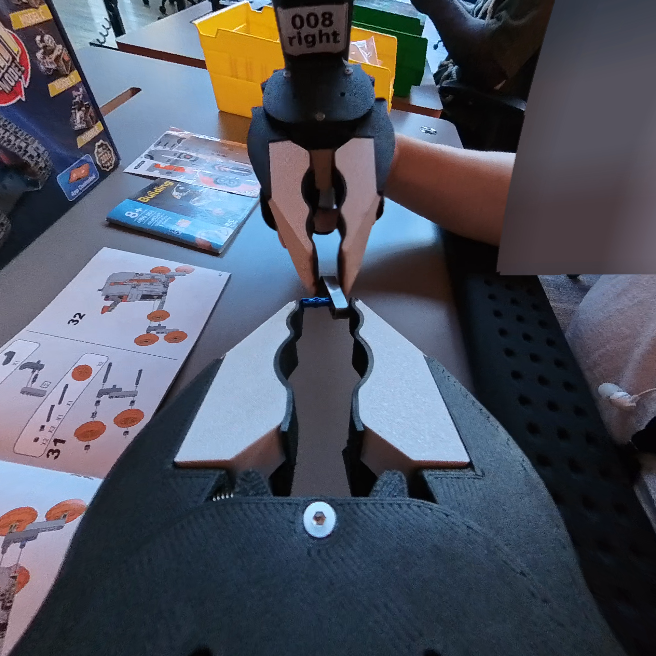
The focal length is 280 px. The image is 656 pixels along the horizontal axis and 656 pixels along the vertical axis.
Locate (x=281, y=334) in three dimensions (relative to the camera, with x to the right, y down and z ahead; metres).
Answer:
(-0.018, 0.003, 0.107)

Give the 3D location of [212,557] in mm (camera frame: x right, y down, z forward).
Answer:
(-19, 38, 46)

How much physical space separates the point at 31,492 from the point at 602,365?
396 millimetres

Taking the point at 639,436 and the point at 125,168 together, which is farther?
the point at 125,168

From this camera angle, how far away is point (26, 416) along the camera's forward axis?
17.5cm

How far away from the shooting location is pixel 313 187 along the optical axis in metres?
0.185

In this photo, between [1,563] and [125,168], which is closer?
[1,563]

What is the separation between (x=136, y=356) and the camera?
0.210 meters

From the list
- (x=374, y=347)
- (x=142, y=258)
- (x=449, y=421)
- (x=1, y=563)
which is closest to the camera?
(x=449, y=421)

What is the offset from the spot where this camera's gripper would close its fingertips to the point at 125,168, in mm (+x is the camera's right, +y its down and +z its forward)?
(-251, -184, 190)

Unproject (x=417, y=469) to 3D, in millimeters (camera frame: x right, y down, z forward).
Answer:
(20, 32, 63)

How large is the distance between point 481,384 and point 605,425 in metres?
0.096

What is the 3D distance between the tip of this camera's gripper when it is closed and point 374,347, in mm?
60

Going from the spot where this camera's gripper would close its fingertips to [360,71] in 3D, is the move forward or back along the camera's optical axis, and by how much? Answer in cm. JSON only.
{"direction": "forward", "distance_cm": 2.8}

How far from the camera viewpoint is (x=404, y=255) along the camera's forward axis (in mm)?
325

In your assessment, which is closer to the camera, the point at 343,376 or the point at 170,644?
the point at 170,644

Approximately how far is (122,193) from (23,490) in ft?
0.990

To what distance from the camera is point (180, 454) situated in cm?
6.5

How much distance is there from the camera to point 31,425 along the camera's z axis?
0.568 ft

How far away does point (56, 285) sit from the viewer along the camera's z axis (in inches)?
9.38

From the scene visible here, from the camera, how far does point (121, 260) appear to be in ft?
0.858

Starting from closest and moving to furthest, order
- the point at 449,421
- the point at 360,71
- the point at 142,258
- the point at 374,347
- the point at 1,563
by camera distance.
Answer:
the point at 449,421, the point at 374,347, the point at 1,563, the point at 360,71, the point at 142,258

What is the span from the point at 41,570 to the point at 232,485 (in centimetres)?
15.8

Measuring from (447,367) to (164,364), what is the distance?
0.769ft

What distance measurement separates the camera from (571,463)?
192 millimetres

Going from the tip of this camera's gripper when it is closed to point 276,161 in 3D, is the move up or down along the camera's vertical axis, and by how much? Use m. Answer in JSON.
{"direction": "up", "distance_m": 0.088}

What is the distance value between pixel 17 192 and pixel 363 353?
338 millimetres
